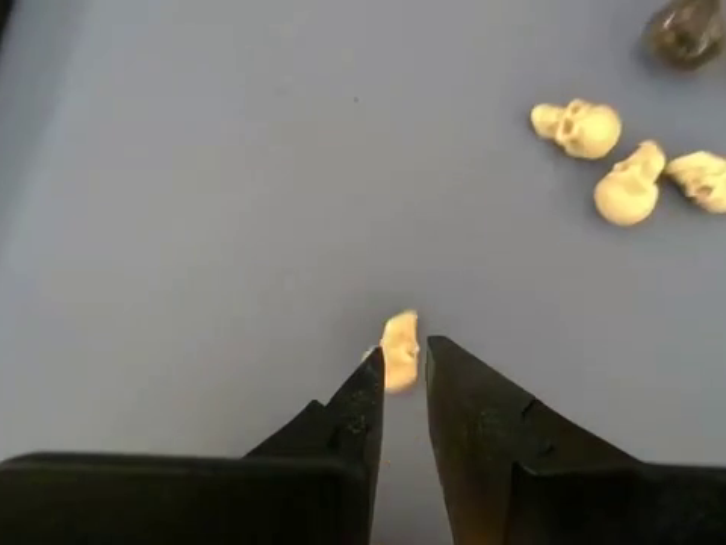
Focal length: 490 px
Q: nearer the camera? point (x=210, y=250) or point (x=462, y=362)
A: Point (x=462, y=362).
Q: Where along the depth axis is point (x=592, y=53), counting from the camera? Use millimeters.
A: 154 millimetres.
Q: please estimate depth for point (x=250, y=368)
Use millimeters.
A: 158 millimetres.
